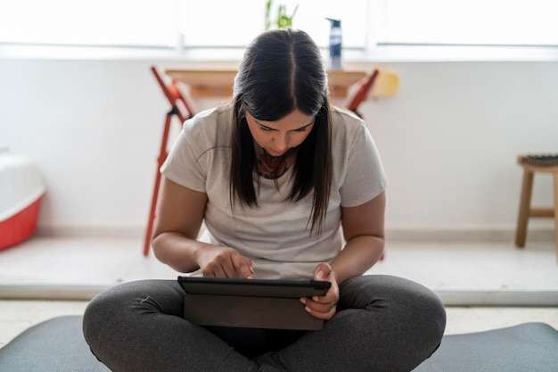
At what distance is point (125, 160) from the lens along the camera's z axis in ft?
7.77

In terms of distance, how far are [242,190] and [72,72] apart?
167 cm

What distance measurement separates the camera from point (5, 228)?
7.00ft

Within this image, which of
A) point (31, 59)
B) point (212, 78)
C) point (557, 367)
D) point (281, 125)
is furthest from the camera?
point (31, 59)

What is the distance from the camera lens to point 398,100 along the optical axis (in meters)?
2.35

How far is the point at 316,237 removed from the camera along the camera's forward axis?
1.02 meters

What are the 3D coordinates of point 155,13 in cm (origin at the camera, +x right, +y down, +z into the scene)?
(-58, -80, 246)

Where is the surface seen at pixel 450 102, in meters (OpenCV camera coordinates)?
(0.77, -0.37, 2.35)

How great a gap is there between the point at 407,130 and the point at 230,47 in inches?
36.0

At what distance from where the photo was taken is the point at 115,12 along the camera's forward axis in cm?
245

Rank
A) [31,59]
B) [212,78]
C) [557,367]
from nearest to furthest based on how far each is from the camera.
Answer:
[557,367] < [212,78] < [31,59]

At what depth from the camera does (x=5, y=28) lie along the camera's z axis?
2443 mm

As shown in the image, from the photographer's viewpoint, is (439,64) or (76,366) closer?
(76,366)

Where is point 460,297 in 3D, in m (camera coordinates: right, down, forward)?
(0.53, 0.33, 1.54)

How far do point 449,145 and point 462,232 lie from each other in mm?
396

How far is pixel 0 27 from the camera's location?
2445 mm

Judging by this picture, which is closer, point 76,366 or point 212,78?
point 76,366

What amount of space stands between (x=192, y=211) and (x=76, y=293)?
727mm

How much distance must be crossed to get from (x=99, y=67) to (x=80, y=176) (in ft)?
1.62

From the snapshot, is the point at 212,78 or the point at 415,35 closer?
the point at 212,78

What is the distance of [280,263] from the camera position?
98 centimetres

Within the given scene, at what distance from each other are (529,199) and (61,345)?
187 cm

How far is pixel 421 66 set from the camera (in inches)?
92.0
